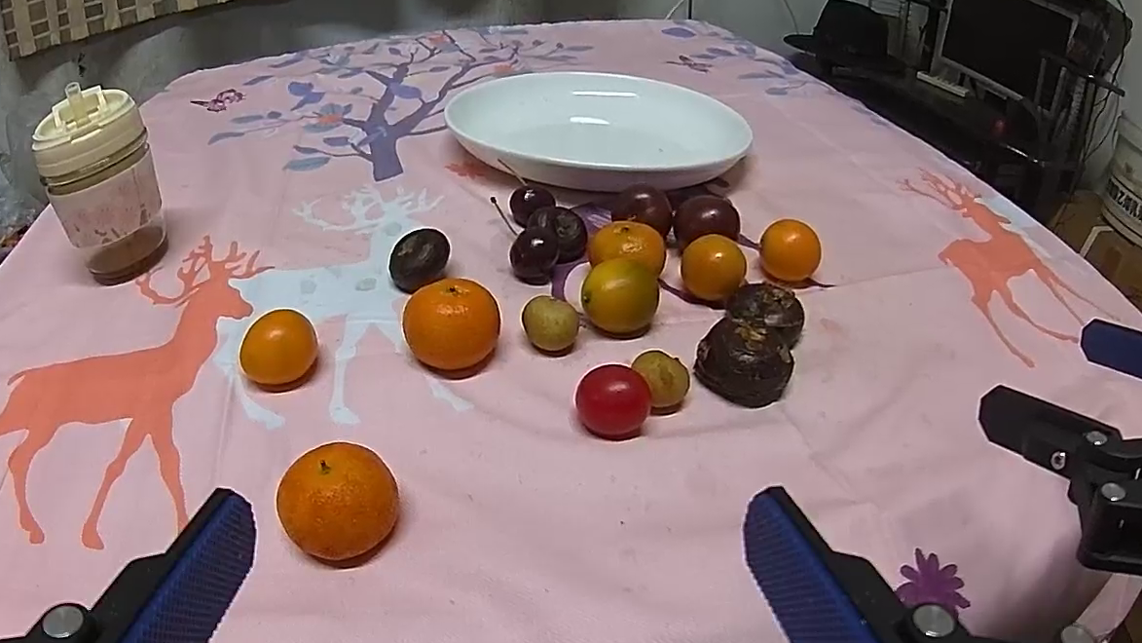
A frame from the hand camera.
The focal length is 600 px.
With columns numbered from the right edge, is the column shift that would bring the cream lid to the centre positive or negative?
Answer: Negative.
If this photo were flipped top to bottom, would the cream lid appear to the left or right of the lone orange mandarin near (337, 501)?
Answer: Left.
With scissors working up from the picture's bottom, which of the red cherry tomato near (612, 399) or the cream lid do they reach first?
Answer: The red cherry tomato.
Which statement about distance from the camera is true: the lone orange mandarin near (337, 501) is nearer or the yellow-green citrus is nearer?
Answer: The lone orange mandarin is nearer.
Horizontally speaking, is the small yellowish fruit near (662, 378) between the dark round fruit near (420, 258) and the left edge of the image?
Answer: No.
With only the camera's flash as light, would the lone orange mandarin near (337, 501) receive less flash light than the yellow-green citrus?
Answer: No.
